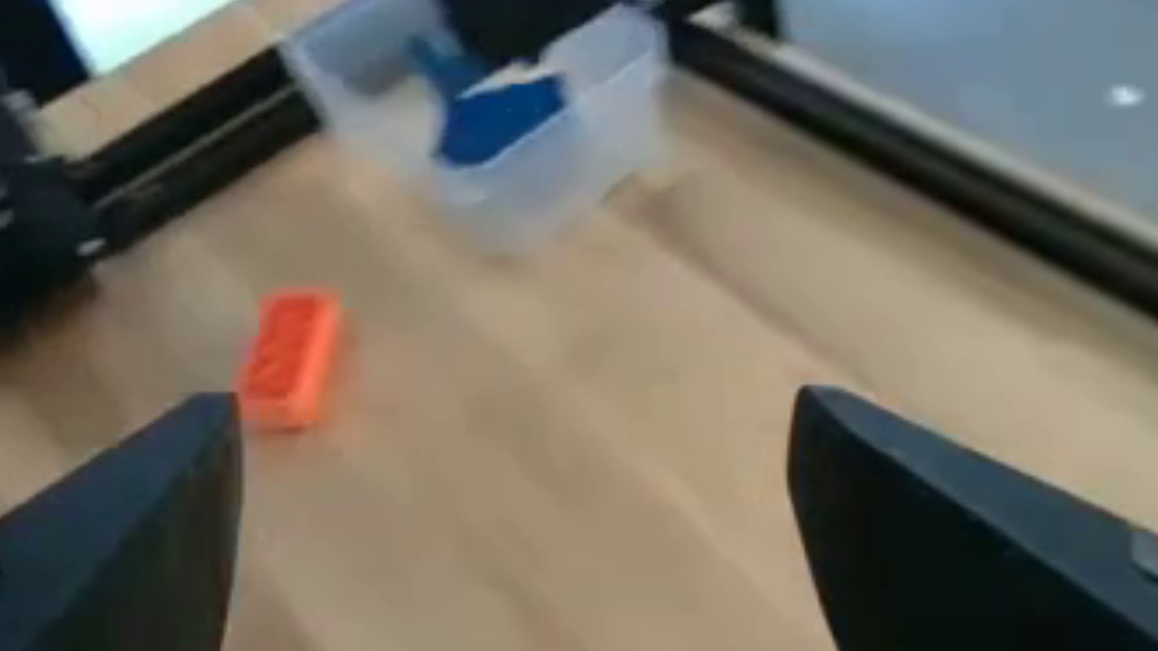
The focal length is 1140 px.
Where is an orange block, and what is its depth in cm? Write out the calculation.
Pixel: (302, 313)
Opposite edges: (273, 428), (305, 291)
Size in the image = √((305 - 273)² + (428 - 291)²) = 141 px
Real size ≈ 6.8 cm
Depth = focal length × real size / size in the image = 1140 × 6.8 / 141 = 55.0 cm
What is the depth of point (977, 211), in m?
0.489
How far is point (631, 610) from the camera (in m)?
0.409
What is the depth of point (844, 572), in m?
0.094
